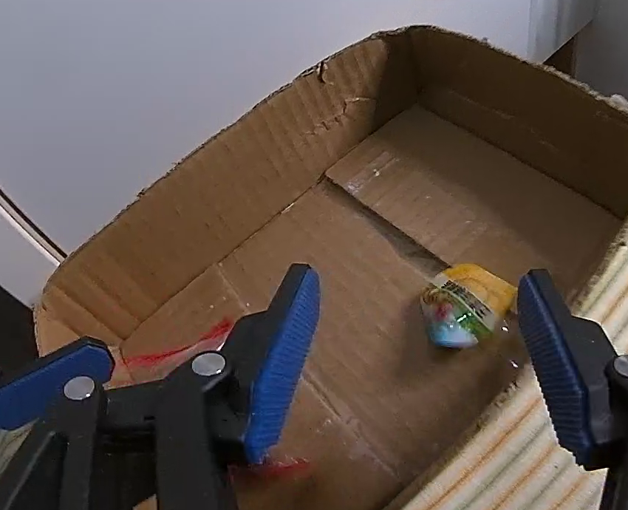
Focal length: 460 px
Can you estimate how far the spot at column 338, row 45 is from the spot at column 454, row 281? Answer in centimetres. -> 18.6cm
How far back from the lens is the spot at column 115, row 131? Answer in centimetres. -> 23.1cm
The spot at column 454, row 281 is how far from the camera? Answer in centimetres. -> 18.5cm
